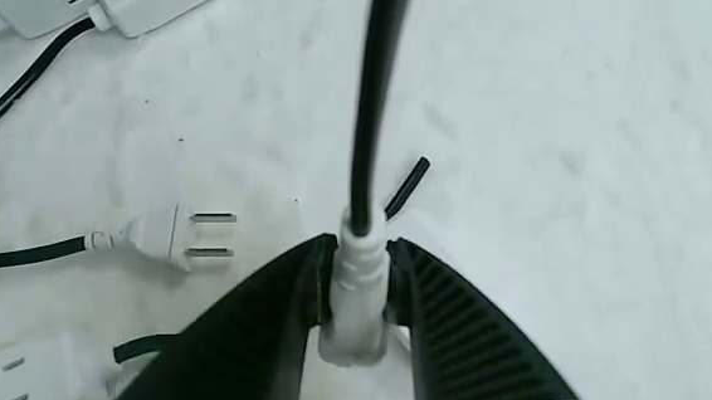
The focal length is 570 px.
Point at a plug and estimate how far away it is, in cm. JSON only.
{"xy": [352, 313], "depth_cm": 12.8}
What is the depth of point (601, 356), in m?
0.171
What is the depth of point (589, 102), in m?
0.208
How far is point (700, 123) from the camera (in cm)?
19.9
